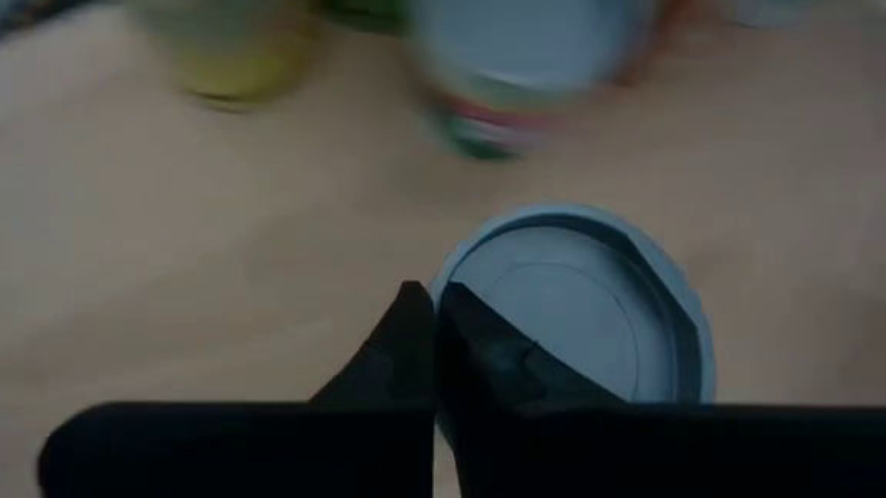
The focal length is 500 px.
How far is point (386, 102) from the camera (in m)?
0.193
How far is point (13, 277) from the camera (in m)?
0.177
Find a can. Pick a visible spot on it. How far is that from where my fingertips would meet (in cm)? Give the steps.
Where the fingertips would meet: at (443, 313), depth: about 11.0 cm
Can: at (528, 13), depth: about 14.6 cm
Forward = object depth - fingertip depth = 14.6 - 11.0 = 3.6 cm
Right of the fingertips: about 2.9 cm
Down from the fingertips: about -8.2 cm
Straight-line distance = sqrt(forward^2 + right^2 + down^2) = sqrt(3.6^2 + 2.9^2 + (-8.2)^2) = 9.4 cm
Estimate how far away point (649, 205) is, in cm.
18.5
